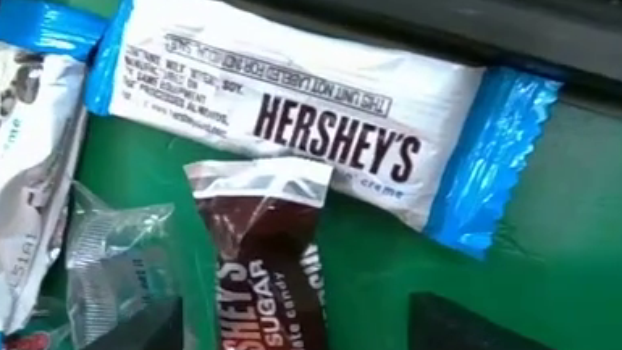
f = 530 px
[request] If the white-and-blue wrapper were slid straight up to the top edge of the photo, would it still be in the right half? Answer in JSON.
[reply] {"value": "no"}
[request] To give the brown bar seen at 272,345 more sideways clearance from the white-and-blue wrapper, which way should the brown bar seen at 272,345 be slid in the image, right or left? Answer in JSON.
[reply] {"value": "right"}
